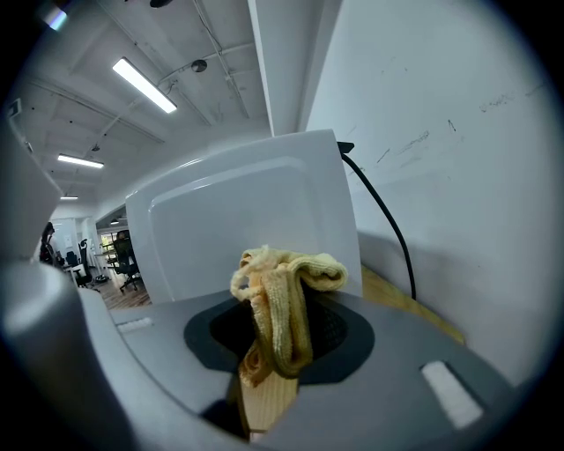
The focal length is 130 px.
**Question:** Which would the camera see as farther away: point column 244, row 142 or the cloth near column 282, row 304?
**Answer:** Point column 244, row 142

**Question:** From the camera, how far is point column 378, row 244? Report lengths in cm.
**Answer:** Approx. 25.6 centimeters

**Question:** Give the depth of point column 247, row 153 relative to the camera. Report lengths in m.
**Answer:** Approx. 0.120 meters

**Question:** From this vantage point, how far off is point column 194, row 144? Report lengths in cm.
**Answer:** Approx. 256.3 centimeters

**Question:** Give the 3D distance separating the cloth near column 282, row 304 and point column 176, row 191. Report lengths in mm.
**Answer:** Approx. 150 millimeters

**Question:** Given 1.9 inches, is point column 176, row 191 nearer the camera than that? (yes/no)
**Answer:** No

